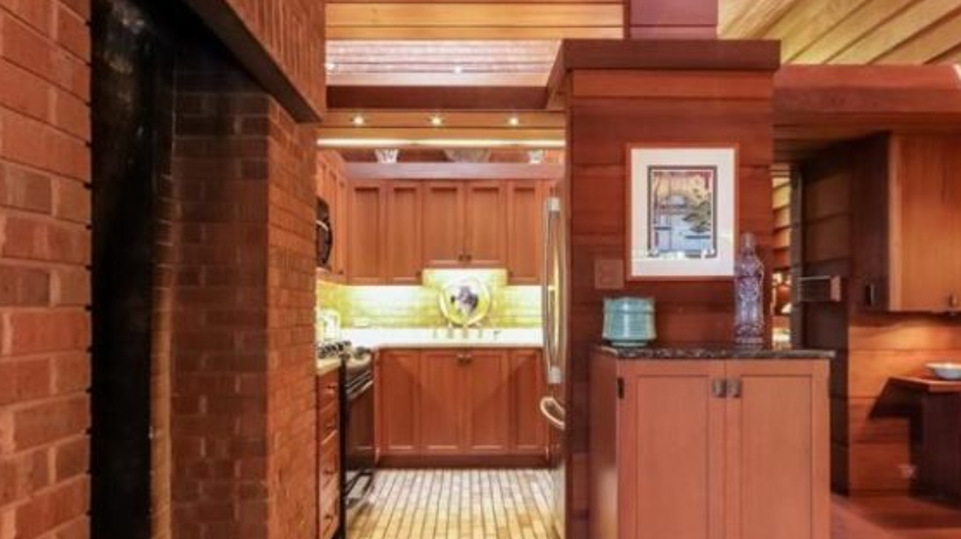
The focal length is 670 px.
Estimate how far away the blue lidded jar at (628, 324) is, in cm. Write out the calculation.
Edge pixels: (602, 321), (656, 321)
Actual size ~ 22.6 cm
Size in the image = 656 - 602 = 54 px
Depth = focal length * actual size / size in the image = 670 * 22.6 / 54 = 280.4 cm
